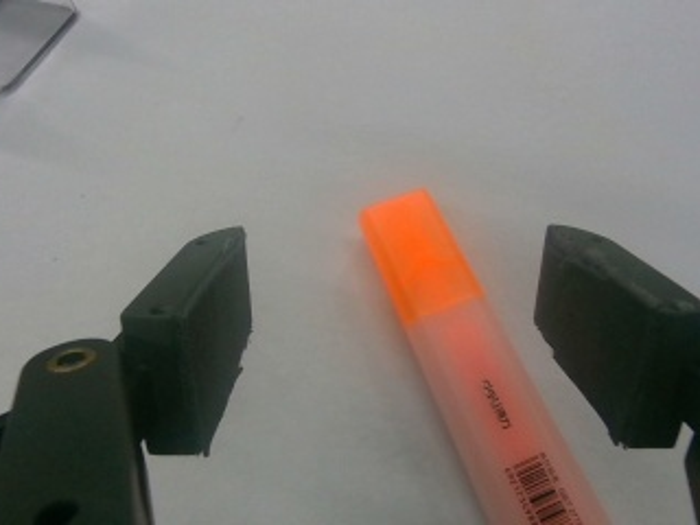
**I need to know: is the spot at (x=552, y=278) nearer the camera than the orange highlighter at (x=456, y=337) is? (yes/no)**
yes

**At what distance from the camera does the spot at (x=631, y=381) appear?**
7.3 centimetres

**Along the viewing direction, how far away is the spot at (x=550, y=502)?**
10.7 centimetres

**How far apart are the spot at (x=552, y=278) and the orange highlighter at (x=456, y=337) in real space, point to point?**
3.8 centimetres

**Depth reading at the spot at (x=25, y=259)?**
16.3 centimetres

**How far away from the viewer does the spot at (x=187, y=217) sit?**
16.7 centimetres

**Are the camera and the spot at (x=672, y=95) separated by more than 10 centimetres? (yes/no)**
yes

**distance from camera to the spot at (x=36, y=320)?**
15.2 centimetres

